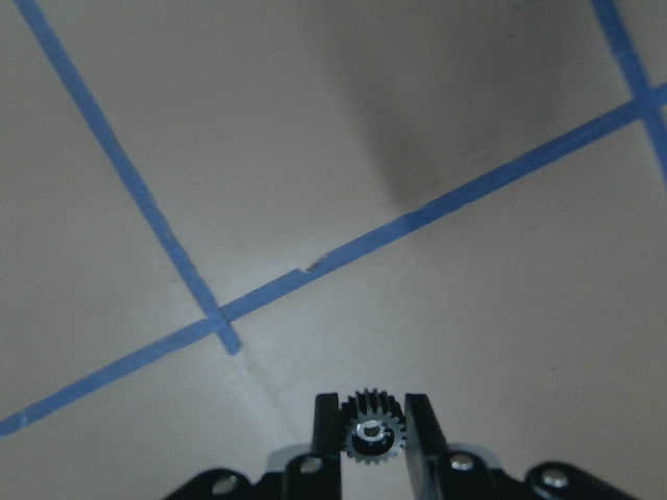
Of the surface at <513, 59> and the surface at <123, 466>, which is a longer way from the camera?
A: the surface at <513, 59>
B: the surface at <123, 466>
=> B
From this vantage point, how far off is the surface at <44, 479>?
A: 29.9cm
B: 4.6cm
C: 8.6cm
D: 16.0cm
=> A
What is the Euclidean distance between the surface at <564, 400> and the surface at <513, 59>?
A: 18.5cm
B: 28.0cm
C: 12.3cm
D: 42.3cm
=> A
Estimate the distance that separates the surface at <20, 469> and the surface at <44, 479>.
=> 1.6cm
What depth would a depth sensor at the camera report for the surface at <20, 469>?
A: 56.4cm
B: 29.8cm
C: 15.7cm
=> B
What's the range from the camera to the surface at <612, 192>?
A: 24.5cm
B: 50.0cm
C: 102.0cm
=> A
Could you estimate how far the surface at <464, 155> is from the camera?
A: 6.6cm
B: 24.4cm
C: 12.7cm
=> B
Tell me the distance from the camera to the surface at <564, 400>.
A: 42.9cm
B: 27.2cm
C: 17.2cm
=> B
